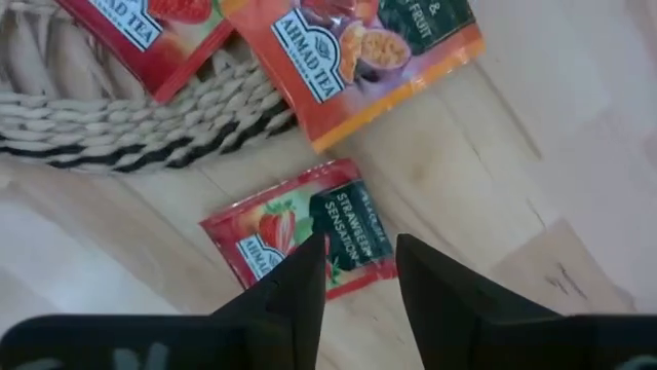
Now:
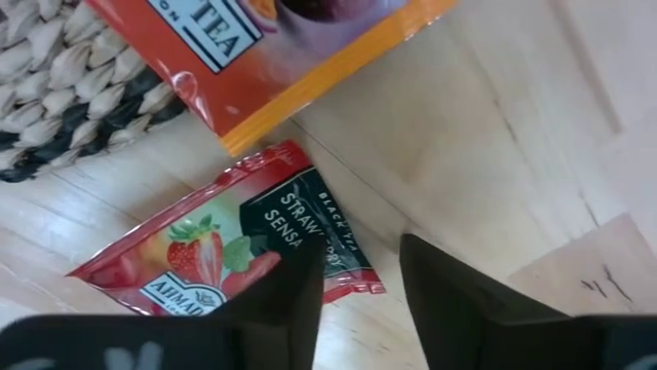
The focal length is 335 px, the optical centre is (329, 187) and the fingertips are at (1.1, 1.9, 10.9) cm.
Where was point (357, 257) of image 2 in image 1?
[384, 246]
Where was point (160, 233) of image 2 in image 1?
[259, 206]
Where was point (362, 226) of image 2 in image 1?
[390, 221]
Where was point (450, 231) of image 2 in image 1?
[445, 226]
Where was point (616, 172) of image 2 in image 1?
[546, 186]
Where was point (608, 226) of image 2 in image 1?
[552, 228]
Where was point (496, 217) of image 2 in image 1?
[475, 215]
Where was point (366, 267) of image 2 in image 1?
[389, 256]
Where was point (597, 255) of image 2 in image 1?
[551, 254]
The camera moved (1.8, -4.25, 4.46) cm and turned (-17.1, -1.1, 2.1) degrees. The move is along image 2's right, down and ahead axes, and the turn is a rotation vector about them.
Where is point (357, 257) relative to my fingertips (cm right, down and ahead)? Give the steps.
Same point in image 1: (384, 246)
Lens distortion: small
Without the rotation = (384, 246) rotated by (17.1, 1.1, -2.1) degrees = (391, 143)
Disparity in y = 143 - 257 = -114 px
Pixels from centre = 143 - 187 = -44 px
Depth = (focal length · move down - pixels from centre · move ahead) / disparity = (335 · (-4.25) - (-44) · 4.46) / (-114) = (-1423.75 - (-196.24)) / (-114) = -1227.51 / (-114) = 10.8 cm
Right of the camera = (x - centre x) · depth / focal length = (357 - 329) · 10.8 / 335 = 0.9 cm
Down from the camera = (y - centre y) · depth / focal length = (257 - 187) · 10.8 / 335 = 2.3 cm
From the fingertips = (right, down, depth) - fingertips = (0.9, 2.3, 10.8) - (1.1, 1.9, 10.9) = (-0.2, 0.4, -0.1) cm
Is that point where the fingertips would close? yes
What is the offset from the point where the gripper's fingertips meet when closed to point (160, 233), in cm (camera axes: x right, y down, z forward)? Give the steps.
Same point in image 1: (259, 206)
Lens distortion: small
Without the rotation = (259, 206) rotated by (17.1, 1.1, -2.1) degrees = (263, 107)
Disparity in y = 107 - 233 = -126 px
Pixels from centre = 107 - 187 = -80 px
Depth = (focal length · move down - pixels from centre · move ahead) / disparity = (335 · (-4.25) - (-80) · 4.46) / (-126) = (-1423.75 - (-356.8)) / (-126) = -1066.95 / (-126) = 8.5 cm
Right of the camera = (x - centre x) · depth / focal length = (160 - 329) · 8.5 / 335 = -4.3 cm
Down from the camera = (y - centre y) · depth / focal length = (233 - 187) · 8.5 / 335 = 1.2 cm
From the fingertips = (right, down, depth) - fingertips = (-4.3, 1.2, 8.5) - (1.1, 1.9, 10.9) = (-5.4, -0.7, -2.4) cm
Is that point where the fingertips would close? no
